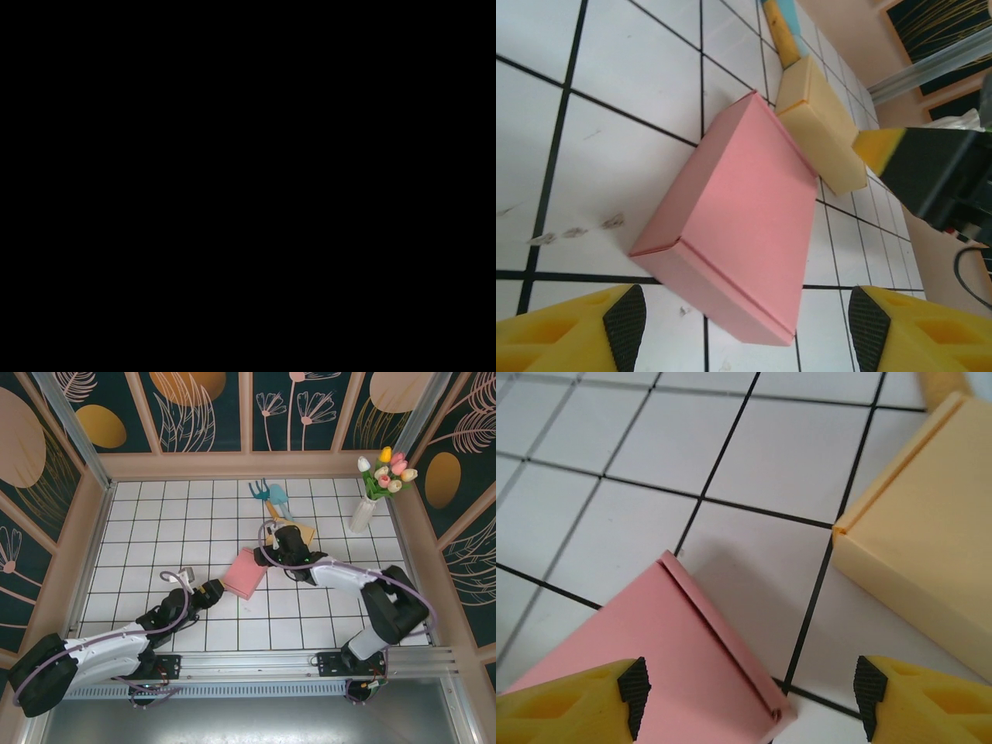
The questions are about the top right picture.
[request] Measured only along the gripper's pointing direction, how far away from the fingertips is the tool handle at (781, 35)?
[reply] 38.0 cm
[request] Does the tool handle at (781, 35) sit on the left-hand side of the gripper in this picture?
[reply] no
